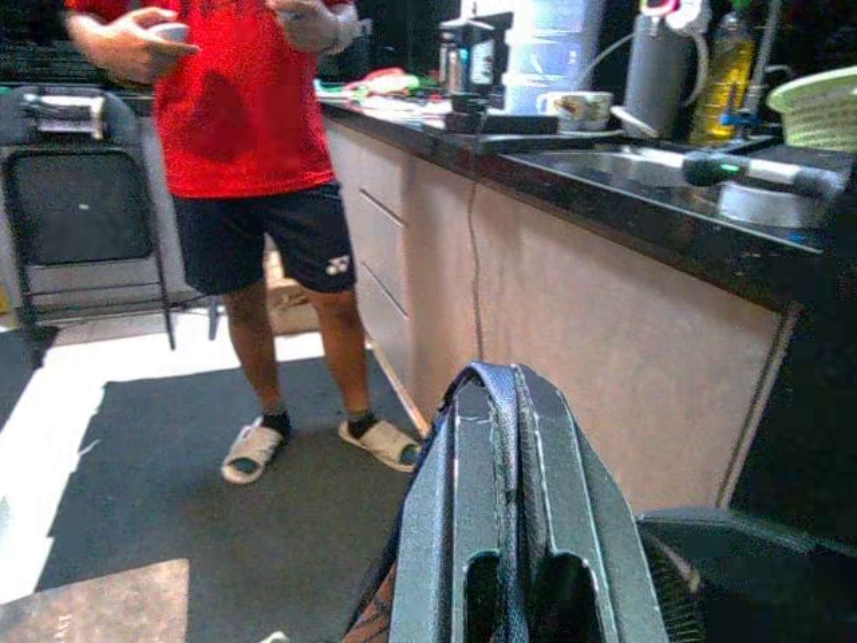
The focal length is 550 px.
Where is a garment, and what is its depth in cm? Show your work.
Location: (236, 110)
Endpoints: (155, 102), (313, 87)
Apparent size = √((313 - 155)² + (102 - 87)²) = 159 px
Real size ≈ 28.6 cm
Distance from the camera = focal length × real size / apparent size = 550 × 28.6 / 159 = 98.9 cm
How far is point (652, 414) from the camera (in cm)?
65.1
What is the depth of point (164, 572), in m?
1.009
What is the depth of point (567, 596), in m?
0.067
